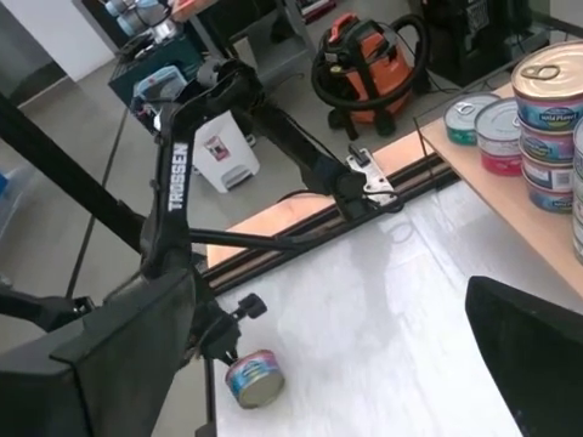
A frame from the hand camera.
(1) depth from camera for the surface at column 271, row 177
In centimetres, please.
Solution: roughly 259.6 centimetres
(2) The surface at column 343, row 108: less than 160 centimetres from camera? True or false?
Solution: false
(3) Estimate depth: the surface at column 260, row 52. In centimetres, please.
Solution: roughly 299.1 centimetres
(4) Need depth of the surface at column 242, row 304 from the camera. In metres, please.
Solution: roughly 0.657 metres
